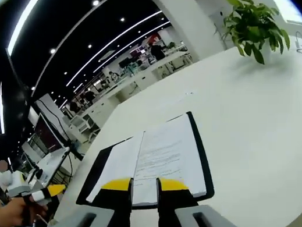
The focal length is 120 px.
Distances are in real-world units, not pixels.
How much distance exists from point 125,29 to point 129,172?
5.429 meters

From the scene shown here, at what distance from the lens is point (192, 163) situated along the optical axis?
0.251 m

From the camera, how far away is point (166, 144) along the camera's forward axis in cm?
35.7

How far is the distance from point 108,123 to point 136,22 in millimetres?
4995

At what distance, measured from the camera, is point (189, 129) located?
1.169 feet

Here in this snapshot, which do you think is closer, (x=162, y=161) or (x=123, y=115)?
(x=162, y=161)

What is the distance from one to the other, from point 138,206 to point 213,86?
1.766ft

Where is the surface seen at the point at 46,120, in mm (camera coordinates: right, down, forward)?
(-533, 19, 460)

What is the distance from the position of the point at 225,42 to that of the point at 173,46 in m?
2.819

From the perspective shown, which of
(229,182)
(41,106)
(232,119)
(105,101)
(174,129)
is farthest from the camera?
(41,106)

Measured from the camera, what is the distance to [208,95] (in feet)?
1.528

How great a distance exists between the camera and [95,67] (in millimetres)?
5642

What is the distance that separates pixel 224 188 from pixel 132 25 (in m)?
5.568

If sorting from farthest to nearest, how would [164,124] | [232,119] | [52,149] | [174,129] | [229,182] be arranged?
[52,149]
[164,124]
[174,129]
[232,119]
[229,182]

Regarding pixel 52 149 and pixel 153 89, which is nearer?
pixel 52 149

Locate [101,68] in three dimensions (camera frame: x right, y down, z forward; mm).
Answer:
(-2533, -2428, 5789)

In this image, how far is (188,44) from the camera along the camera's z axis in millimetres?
2403

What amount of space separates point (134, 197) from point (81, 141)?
11.999 feet

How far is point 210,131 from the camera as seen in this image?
1.020 feet

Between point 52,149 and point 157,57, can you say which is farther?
point 157,57

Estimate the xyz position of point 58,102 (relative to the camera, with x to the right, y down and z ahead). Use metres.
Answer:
(-4.411, -0.644, 4.690)

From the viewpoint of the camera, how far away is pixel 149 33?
564.5 centimetres

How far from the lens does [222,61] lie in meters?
0.711
